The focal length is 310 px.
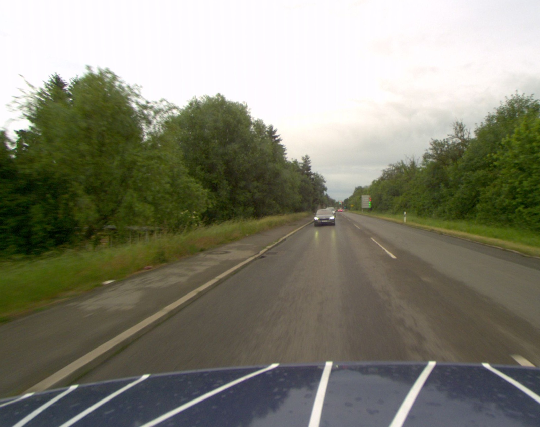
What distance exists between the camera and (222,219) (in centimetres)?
2584

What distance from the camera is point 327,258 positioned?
979 cm

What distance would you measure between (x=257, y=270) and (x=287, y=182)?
22.5m

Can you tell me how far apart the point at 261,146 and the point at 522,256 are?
20.9 m

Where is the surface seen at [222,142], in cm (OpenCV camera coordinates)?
(-356, -574, 2586)

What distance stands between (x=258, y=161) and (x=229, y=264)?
56.9ft

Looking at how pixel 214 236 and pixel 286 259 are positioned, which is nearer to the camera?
pixel 286 259

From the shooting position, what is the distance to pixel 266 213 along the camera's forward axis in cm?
2830

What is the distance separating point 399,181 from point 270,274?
5000 cm

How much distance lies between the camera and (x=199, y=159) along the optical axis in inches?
1047

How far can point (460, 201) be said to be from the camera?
21640 millimetres

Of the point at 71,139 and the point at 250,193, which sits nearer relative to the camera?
the point at 71,139

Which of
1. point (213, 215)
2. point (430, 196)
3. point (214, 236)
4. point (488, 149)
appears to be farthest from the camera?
point (430, 196)

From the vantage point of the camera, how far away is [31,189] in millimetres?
13873

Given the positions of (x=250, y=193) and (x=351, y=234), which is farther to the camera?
(x=250, y=193)

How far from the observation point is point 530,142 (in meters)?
13.7

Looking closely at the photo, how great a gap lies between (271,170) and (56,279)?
21423mm

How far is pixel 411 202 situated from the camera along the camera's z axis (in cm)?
4220

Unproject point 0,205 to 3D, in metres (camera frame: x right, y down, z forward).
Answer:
(-8.46, -0.26, 11.81)

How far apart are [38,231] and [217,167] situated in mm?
15536

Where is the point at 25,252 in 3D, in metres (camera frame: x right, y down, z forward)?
(-7.91, 1.28, 12.07)

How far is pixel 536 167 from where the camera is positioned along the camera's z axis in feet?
40.9

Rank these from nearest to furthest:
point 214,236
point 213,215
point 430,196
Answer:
point 214,236
point 213,215
point 430,196
